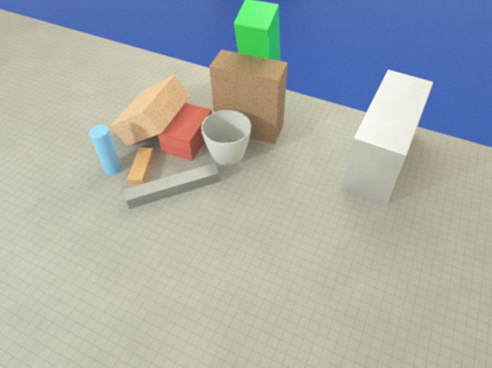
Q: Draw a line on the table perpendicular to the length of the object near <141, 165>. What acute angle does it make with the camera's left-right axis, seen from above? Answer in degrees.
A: 6 deg
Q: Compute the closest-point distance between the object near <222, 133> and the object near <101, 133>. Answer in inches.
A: 5 in
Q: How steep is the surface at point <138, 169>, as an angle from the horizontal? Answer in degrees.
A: 0 deg
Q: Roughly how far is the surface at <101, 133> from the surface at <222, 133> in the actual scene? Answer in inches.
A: 7 in
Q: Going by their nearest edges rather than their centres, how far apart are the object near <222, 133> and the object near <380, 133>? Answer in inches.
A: 5 in
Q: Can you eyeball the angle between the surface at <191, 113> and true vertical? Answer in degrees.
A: 90 deg
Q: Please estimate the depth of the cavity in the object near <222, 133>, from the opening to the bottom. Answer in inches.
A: 2 in
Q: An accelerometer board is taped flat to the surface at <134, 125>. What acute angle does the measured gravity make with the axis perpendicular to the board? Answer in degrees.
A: 90 deg
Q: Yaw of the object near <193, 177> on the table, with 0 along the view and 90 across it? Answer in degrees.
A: 70 deg
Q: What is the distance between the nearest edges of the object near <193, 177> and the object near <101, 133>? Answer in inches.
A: 2 in
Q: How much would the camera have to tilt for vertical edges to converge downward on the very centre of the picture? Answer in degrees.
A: 39 deg
